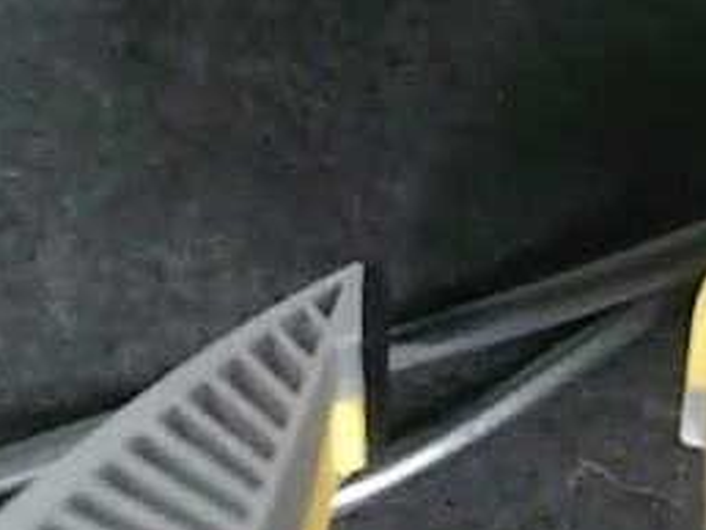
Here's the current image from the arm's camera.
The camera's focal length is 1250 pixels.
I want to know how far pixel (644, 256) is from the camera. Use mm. 115 mm
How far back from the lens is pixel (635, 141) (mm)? 115 mm
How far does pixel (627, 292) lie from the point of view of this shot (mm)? 117 mm
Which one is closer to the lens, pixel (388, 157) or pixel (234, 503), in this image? Pixel (234, 503)
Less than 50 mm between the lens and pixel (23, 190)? Nope
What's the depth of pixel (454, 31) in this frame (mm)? 114 mm
